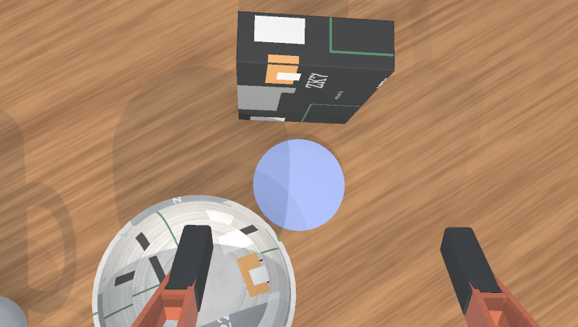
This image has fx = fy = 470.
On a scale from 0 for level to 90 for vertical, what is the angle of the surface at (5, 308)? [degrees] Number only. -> 85
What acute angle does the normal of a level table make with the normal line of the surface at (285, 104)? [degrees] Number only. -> 90
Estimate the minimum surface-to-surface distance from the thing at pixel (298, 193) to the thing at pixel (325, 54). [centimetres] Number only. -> 1.8
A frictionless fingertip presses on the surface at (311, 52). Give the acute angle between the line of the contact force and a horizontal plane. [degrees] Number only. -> 90
